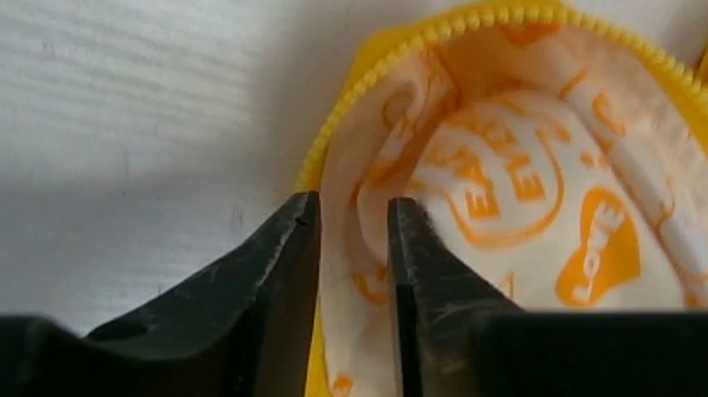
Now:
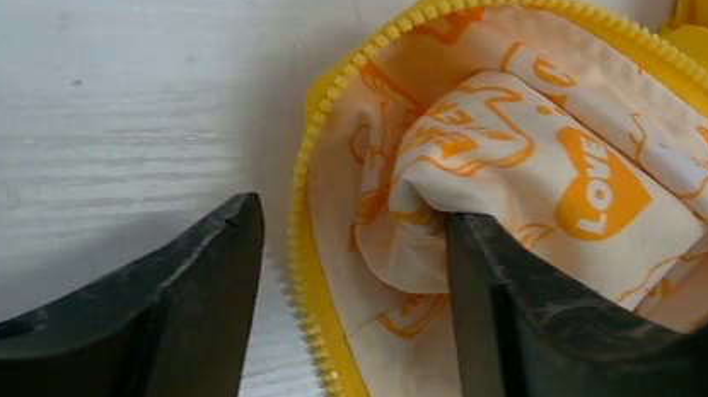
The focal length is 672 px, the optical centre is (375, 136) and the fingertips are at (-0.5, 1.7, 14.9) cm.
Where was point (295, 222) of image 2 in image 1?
[310, 168]
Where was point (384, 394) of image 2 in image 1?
[338, 350]
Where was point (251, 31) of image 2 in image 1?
out of view
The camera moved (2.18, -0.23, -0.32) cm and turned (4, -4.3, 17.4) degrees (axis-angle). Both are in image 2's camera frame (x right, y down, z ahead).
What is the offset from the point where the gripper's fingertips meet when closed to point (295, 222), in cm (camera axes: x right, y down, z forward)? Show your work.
In image 1: (310, 168)
Lens distortion: small
Corrected for the turn = (310, 168) rotated by (-4, 4.3, -17.4) degrees = (379, 225)
Disparity in x = 379 − 295 = 84 px
Pixels from centre = 379 − 375 = 4 px
Depth = (focal length × move right − pixels from centre × move ahead) / disparity = (672 × 2.18 − 4 × (-0.32)) / 84 = (1464.96 − (-1.28)) / 84 = 1466.24 / 84 = 17.5 cm
Right of the camera = (x − centre x) × depth / focal length = (295 − 375) × 17.5 / 672 = -2.1 cm
Down from the camera = (y − centre y) × depth / focal length = (222 − 136) × 17.5 / 672 = 2.2 cm
Offset = (right, down, depth) − fingertips = (-2.1, 2.2, 17.5) − (-0.5, 1.7, 14.9) = (-1.6, 0.5, 2.6) cm
Is that point where the fingertips would close? no
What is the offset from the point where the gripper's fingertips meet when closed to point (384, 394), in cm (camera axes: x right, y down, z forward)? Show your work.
In image 1: (338, 350)
Lens distortion: small
Corrected for the turn = (338, 350) rotated by (-4, 4.3, -17.4) degrees = (462, 396)
Disparity in x = 462 − 384 = 78 px
Pixels from centre = 462 − 375 = 87 px
Depth = (focal length × move right − pixels from centre × move ahead) / disparity = (672 × 2.18 − 87 × (-0.32)) / 78 = (1464.96 − (-27.84)) / 78 = 1492.8 / 78 = 19.1 cm
Right of the camera = (x − centre x) × depth / focal length = (384 − 375) × 19.1 / 672 = 0.3 cm
Down from the camera = (y − centre y) × depth / focal length = (394 − 136) × 19.1 / 672 = 7.3 cm
Offset = (right, down, depth) − fingertips = (0.3, 7.3, 19.1) − (-0.5, 1.7, 14.9) = (0.8, 5.6, 4.2) cm
Is that point where the fingertips would close? no
